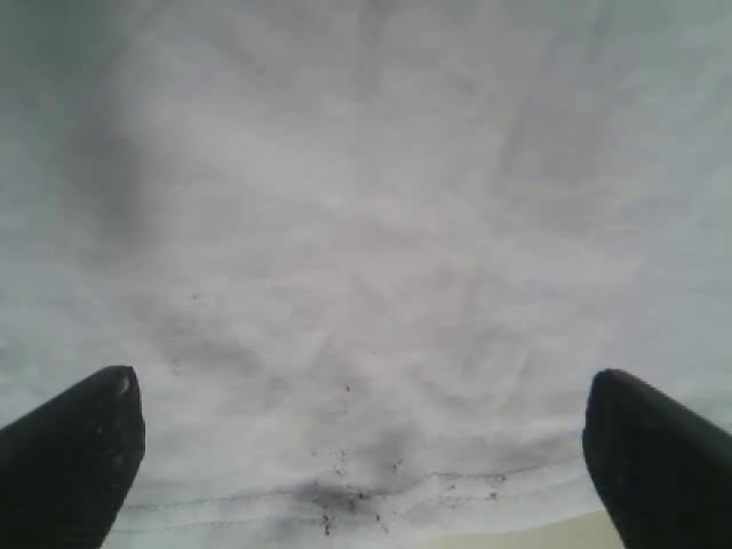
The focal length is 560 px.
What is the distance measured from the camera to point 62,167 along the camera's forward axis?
0.134 meters

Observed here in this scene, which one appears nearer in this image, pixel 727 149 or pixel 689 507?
pixel 689 507

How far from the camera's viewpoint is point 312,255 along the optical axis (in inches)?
5.64

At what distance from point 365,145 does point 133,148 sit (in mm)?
55

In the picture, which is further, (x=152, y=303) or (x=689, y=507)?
(x=152, y=303)

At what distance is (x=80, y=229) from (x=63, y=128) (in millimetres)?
24

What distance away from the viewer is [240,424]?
0.151m

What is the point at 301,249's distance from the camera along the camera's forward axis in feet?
0.468

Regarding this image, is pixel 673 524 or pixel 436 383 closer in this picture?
pixel 673 524

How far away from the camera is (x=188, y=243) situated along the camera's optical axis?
0.460ft

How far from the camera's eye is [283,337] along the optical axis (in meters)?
0.148

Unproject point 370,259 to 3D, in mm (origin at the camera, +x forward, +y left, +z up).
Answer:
(145, -1, -2)

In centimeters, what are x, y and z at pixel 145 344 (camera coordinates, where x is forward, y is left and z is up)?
(14.5, 5.6, -2.4)

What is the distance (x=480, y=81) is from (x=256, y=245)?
2.66 inches

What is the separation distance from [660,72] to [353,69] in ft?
0.243

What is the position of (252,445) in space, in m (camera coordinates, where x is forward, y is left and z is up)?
(0.152, 0.030, -0.052)

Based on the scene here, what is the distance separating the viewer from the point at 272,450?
0.153 m

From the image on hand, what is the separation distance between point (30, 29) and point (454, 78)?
9.6 cm

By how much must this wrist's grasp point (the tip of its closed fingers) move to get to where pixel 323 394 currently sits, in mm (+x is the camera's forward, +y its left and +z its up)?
(31, 11, -6)

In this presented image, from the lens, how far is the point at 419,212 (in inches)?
5.60

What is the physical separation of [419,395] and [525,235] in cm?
5.1

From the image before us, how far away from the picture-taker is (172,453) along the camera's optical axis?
0.152 meters

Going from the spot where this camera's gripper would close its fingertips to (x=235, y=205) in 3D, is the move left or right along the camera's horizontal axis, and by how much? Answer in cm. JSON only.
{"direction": "left", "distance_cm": 3.1}

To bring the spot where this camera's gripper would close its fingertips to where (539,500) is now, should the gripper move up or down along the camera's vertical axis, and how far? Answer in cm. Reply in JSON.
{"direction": "down", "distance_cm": 3.8}

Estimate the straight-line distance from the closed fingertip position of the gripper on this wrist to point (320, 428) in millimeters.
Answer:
38
